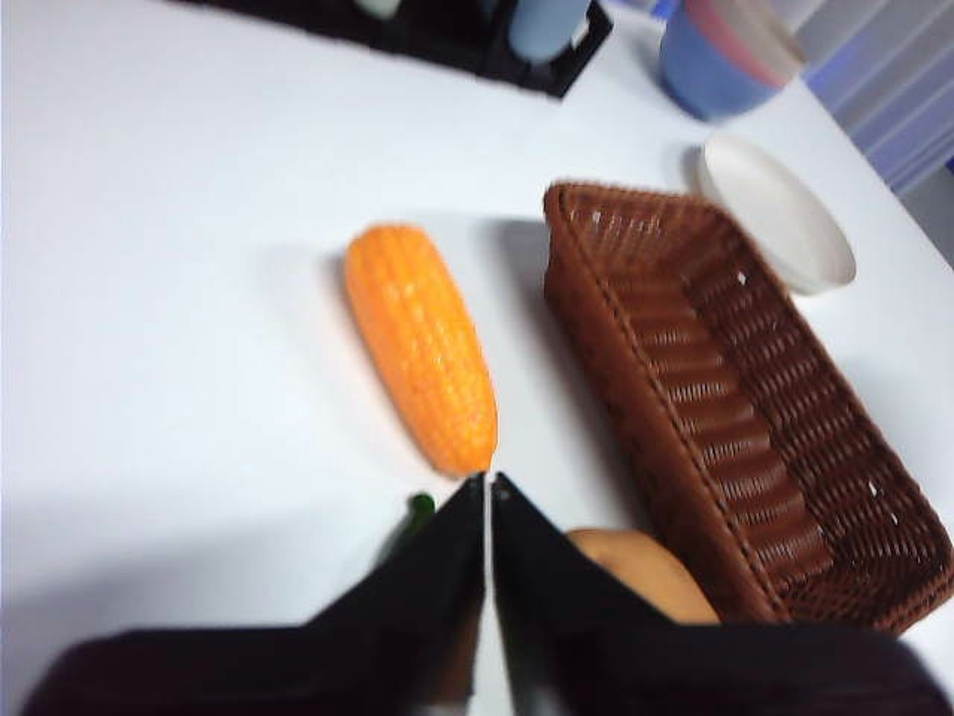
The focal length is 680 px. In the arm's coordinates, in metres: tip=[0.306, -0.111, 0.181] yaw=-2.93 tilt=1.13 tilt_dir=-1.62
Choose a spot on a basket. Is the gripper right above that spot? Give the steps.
Basket: at (746, 433)
Going straight down, the gripper lands at: (268, 695)
Gap right in the image ≈ 0.273 m
Gap up in the image ≈ 0.187 m
Image right, in the arm's axes = (cos(yaw), sin(yaw)) = (cos(-2.93), sin(-2.93)) = (-0.978, -0.210)
Image up, in the arm's axes = (-sin(yaw), cos(yaw)) = (0.210, -0.978)
Move = gap right · image right + gap up · image up = 0.273 · (-0.978, -0.210) + 0.187 · (0.210, -0.978) = (-0.228, -0.240) m
Goal = tip + move = (0.306, -0.111) + (-0.228, -0.240) = (0.078, -0.351) m
Distance to move = √((-0.228)² + (-0.240)²) = 0.331 m
Lined up (within 0.02 m)? 0.331 ≥ 0.02, so no
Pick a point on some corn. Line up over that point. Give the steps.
Corn: at (421, 343)
Going straight down, the gripper lands at: (268, 695)
Gap right in the image ≈ 0.029 m
Gap up in the image ≈ 0.143 m
Image right, in the arm's axes = (cos(yaw), sin(yaw)) = (cos(-2.93), sin(-2.93)) = (-0.978, -0.210)
Image up, in the arm's axes = (-sin(yaw), cos(yaw)) = (0.210, -0.978)
Move = gap right · image right + gap up · image up = 0.029 · (-0.978, -0.210) + 0.143 · (0.210, -0.978) = (0.002, -0.146) m
Goal = tip + move = (0.306, -0.111) + (0.002, -0.146) = (0.308, -0.257) m
Distance to move = √(0.002² + (-0.146)²) = 0.146 m
Lined up before moving (within 0.02 m)? 0.146 ≥ 0.02, so no
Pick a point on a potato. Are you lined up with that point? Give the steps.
Potato: at (641, 575)
Going straight down, the gripper lands at: (268, 695)
Gap right in the image ≈ 0.126 m
Gap up in the image ≈ 0.045 m
Image right, in the arm's axes = (cos(yaw), sin(yaw)) = (cos(-2.93), sin(-2.93)) = (-0.978, -0.210)
Image up, in the arm's axes = (-sin(yaw), cos(yaw)) = (0.210, -0.978)
Move = gap right · image right + gap up · image up = 0.126 · (-0.978, -0.210) + 0.045 · (0.210, -0.978) = (-0.114, -0.070) m
Goal = tip + move = (0.306, -0.111) + (-0.114, -0.070) = (0.192, -0.181) m
Distance to move = √((-0.114)² + (-0.070)²) = 0.134 m
Lined up (within 0.02 m)? 0.134 ≥ 0.02, so no
